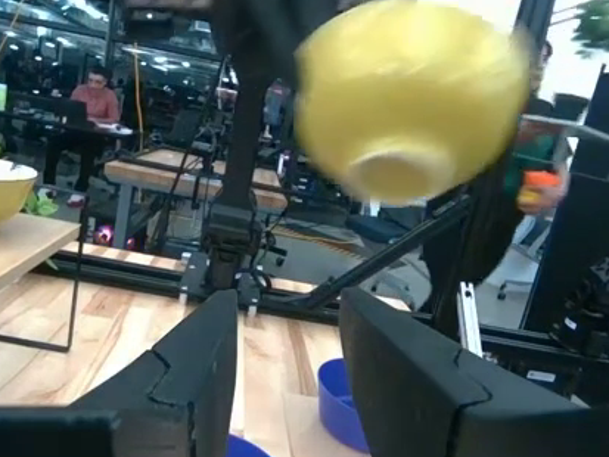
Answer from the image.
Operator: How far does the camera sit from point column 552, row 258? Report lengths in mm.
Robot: About 2922 mm.
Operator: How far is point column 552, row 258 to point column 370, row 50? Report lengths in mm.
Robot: About 3052 mm.
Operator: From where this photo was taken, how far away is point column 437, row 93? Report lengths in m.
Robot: About 0.215 m.
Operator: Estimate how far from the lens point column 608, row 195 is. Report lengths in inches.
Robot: About 101.2 in.
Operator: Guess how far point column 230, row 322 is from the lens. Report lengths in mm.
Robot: About 88 mm.
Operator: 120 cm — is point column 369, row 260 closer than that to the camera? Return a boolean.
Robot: True
